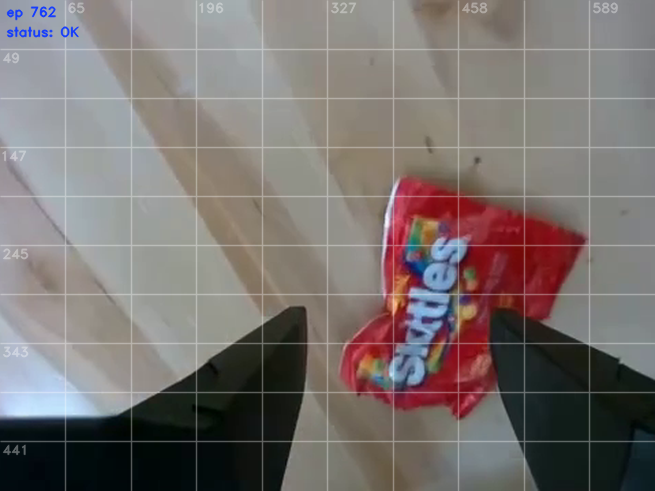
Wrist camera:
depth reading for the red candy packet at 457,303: 14.7 centimetres
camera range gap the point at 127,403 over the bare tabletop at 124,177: 3.1 centimetres
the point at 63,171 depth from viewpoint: 15.1 centimetres
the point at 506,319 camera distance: 9.6 centimetres
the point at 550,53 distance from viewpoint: 13.2 centimetres
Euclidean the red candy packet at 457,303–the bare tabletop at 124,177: 11.9 centimetres
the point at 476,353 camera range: 15.4 centimetres
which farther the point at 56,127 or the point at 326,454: the point at 326,454
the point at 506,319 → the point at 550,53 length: 8.9 centimetres
